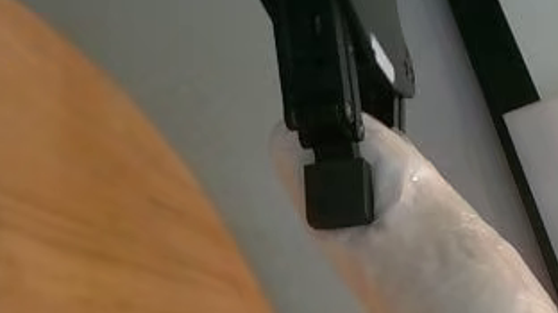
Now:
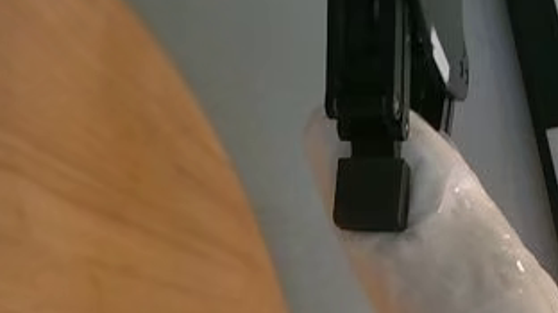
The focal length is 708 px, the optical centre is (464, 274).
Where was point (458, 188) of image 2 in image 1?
[416, 177]
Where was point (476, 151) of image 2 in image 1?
[435, 144]
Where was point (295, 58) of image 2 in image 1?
[250, 79]
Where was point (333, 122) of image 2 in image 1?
[294, 133]
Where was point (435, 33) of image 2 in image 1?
[375, 39]
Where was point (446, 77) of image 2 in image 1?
[392, 78]
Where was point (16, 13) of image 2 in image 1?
out of view
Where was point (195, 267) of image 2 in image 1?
[184, 294]
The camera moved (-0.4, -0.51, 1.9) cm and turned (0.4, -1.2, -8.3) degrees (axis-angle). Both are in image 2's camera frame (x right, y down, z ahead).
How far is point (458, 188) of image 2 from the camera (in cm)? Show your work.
Same point in image 1: (416, 177)
Lens distortion: small
With the camera's turn undone = (416, 177) rotated by (-0.4, 1.2, 8.3) degrees = (445, 177)
Shift in x = 445 - 458 = -13 px
Pixels from centre = 445 - 464 = -19 px
Depth = (focal length * move right - pixels from centre * move ahead) / shift = (708 * (-0.4) - (-19) * 1.9) / (-13) = (-283.2 - (-36.1)) / (-13) = -247.1 / (-13) = 19.0 cm
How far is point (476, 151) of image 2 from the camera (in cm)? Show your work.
Same point in image 1: (435, 144)
Lens distortion: small
With the camera's turn undone = (435, 144) rotated by (-0.4, 1.2, 8.3) degrees = (468, 147)
Shift in x = 468 - 476 = -8 px, too small to triangulate
Estimated depth ~ 73.7 cm
